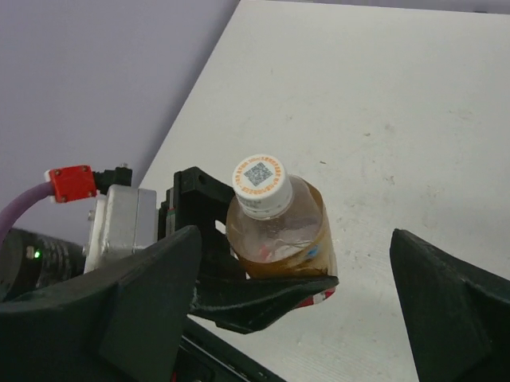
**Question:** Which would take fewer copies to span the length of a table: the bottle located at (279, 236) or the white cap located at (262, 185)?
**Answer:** the bottle

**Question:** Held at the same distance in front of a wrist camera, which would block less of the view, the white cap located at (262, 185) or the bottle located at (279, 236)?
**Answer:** the white cap

